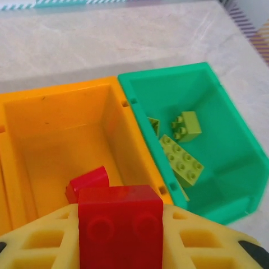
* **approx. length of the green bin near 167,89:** 18.6 centimetres.
